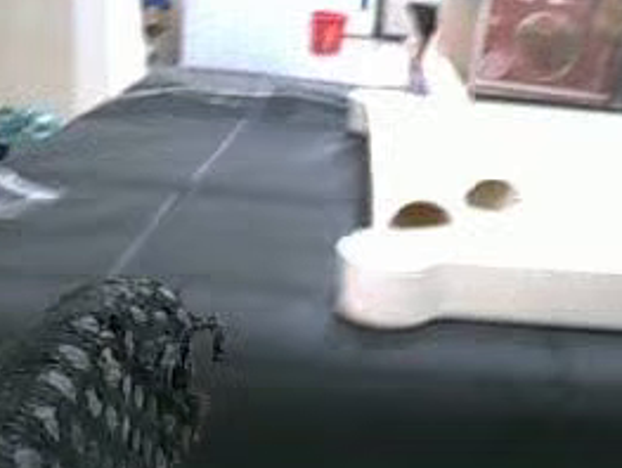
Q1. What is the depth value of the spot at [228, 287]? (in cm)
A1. 55.3 centimetres

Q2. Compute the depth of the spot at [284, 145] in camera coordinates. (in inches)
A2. 35.3 inches

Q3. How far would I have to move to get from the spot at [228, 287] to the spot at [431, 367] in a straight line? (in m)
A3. 0.137 metres

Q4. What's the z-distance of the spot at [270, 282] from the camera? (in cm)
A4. 56.7 centimetres

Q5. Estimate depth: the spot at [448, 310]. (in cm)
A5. 53.2 centimetres

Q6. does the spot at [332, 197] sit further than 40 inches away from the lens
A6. no

